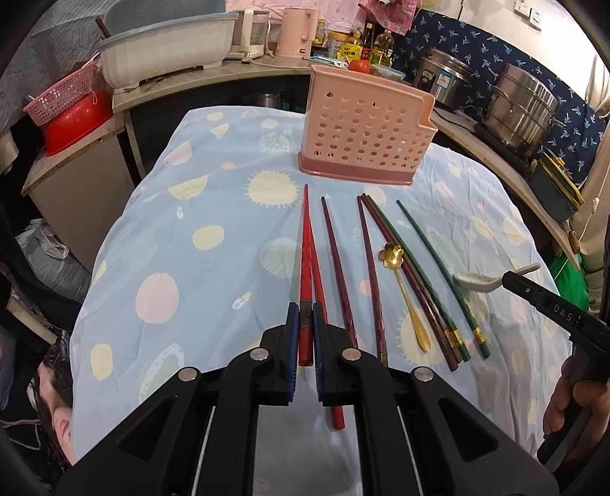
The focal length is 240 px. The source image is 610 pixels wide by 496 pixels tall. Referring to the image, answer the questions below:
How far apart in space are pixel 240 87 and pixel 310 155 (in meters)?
0.638

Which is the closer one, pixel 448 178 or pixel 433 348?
pixel 433 348

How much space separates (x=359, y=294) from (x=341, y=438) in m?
0.132

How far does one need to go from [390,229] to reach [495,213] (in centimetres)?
27.8

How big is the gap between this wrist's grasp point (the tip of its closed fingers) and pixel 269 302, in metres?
0.075

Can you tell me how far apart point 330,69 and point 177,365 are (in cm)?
36.5

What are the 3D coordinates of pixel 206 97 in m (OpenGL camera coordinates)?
(-0.352, 0.530, -0.652)

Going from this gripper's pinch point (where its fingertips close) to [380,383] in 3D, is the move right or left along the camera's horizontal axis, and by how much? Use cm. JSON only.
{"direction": "right", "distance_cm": 2.2}

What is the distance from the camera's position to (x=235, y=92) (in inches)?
27.43

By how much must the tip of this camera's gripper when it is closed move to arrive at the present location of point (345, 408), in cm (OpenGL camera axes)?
(3.2, -9.0, -2.0)

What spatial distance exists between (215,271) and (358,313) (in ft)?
0.445

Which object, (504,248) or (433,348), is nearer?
(433,348)

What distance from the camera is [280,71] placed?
21.02 inches

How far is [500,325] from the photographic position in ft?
0.684

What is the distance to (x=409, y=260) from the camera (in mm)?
246

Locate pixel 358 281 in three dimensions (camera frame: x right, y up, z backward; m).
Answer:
(0.052, -0.032, -0.225)

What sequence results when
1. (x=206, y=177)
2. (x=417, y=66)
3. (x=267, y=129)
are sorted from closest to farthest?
(x=206, y=177), (x=267, y=129), (x=417, y=66)

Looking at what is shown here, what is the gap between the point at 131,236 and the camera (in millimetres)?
206

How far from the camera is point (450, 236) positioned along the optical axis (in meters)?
0.286

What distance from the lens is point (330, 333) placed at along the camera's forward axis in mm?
89

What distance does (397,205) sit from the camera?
11.94 inches

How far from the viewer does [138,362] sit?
0.138 m

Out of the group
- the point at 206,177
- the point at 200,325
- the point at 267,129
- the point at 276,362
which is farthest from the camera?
the point at 267,129

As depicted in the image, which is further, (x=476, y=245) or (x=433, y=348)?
(x=476, y=245)

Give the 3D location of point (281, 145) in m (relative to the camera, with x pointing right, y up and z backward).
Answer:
(-0.038, 0.163, -0.349)

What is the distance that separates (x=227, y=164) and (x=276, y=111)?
196 mm

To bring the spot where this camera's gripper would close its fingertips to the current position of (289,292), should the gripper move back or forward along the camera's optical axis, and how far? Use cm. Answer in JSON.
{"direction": "forward", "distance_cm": 7.7}
